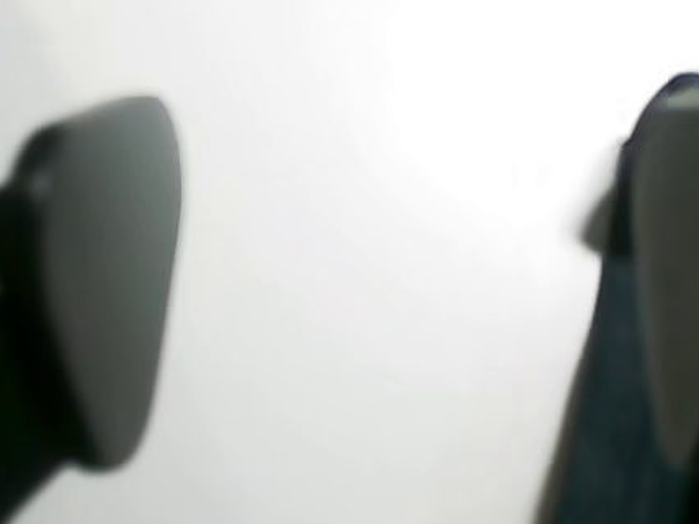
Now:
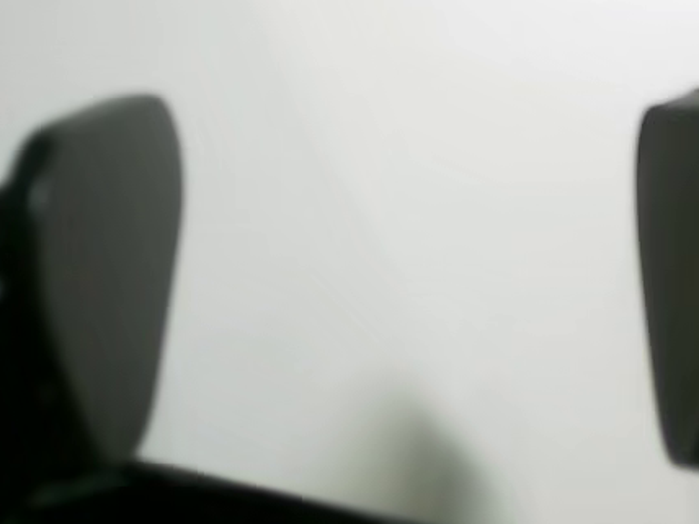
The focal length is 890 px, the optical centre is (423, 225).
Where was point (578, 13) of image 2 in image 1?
[424, 321]
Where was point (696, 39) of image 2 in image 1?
[519, 346]
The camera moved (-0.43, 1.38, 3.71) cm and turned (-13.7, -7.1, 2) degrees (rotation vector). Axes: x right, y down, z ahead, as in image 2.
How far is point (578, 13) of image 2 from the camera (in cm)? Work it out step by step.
In image 1: (424, 321)
Lens distortion: small
Without the rotation = (424, 321) rotated by (13.7, 7.1, -2) degrees = (535, 105)
Disparity in y = 105 - 13 = 92 px
Pixels from centre = 105 - 225 = -120 px
Depth = (focal length * move down - pixels from centre * move ahead) / disparity = (890 * 1.38 - (-120) * 3.71) / 92 = (1228.2 - (-445.2)) / 92 = 1673.4 / 92 = 18.2 cm
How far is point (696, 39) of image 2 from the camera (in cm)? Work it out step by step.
In image 1: (519, 346)
Lens distortion: small
Without the rotation = (519, 346) rotated by (13.7, 7.1, -2) degrees = (633, 127)
Disparity in y = 127 - 39 = 88 px
Pixels from centre = 127 - 225 = -98 px
Depth = (focal length * move down - pixels from centre * move ahead) / disparity = (890 * 1.38 - (-98) * 3.71) / 88 = (1228.2 - (-363.58)) / 88 = 1591.78 / 88 = 18.1 cm
